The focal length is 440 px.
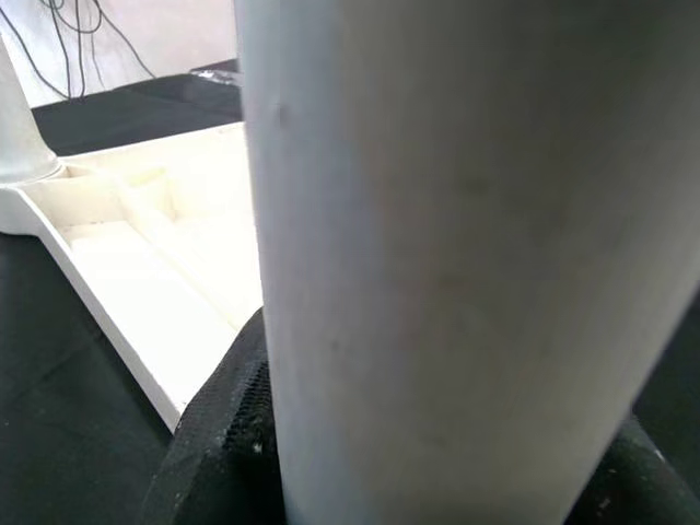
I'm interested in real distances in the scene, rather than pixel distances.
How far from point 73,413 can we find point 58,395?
1.5 cm

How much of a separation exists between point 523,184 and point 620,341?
0.025 metres

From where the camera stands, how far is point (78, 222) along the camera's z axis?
0.299 m

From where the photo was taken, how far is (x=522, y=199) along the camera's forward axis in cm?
4.2

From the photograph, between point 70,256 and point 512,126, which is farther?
point 70,256

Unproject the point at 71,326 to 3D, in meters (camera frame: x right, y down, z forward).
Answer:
(-0.140, 0.035, 0.222)

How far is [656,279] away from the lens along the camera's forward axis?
0.158 ft

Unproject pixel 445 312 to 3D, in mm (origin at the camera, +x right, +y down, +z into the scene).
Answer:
(10, 6, 48)

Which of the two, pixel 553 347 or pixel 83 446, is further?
pixel 83 446

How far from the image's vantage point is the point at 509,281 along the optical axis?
0.149 feet

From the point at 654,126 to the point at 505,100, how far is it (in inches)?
0.54

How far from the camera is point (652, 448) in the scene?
6.3cm

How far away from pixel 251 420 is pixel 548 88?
2.04 inches

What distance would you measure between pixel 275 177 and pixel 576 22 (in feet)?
0.103

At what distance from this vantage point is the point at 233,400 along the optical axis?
0.060 metres

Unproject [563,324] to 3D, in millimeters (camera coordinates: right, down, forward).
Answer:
(23, 7, 48)

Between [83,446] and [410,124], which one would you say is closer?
[410,124]

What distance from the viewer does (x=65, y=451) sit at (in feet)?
0.547

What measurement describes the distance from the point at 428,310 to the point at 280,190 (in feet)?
0.068

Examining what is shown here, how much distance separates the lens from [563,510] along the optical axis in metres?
0.064

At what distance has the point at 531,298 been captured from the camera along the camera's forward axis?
46 mm

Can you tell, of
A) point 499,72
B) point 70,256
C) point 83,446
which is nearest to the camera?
point 499,72

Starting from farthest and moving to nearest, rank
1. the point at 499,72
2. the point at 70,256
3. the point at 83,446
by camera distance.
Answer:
the point at 70,256, the point at 83,446, the point at 499,72
